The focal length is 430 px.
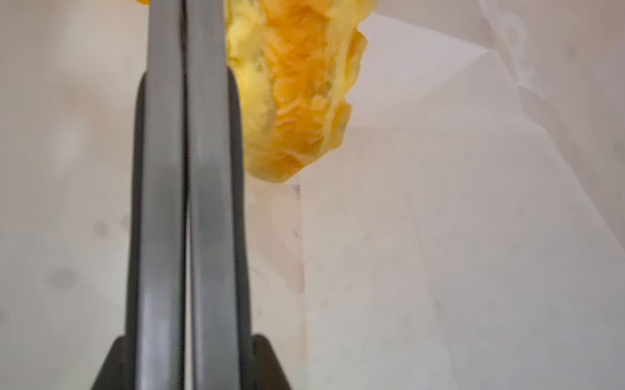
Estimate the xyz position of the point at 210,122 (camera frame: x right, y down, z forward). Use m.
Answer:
(-0.020, -0.013, 0.082)

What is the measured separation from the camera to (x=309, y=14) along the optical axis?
149 millimetres

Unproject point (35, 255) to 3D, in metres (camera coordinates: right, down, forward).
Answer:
(-0.107, 0.024, 0.151)

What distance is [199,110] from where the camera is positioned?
0.08 meters

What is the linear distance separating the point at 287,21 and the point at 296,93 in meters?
0.03

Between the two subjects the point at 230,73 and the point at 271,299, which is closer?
the point at 230,73

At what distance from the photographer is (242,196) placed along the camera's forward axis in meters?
0.09

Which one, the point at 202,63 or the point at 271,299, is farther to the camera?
the point at 271,299

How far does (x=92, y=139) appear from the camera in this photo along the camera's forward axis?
164 millimetres

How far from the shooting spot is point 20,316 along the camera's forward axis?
0.15m

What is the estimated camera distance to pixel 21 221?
14.4cm

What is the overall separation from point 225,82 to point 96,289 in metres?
0.13

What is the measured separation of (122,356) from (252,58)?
107 mm

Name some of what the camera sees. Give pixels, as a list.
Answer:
- paper bag [518,272]

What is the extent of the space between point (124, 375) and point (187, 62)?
0.187 feet

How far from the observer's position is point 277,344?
0.28m

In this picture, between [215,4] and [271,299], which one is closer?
[215,4]

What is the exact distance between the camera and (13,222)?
141 mm
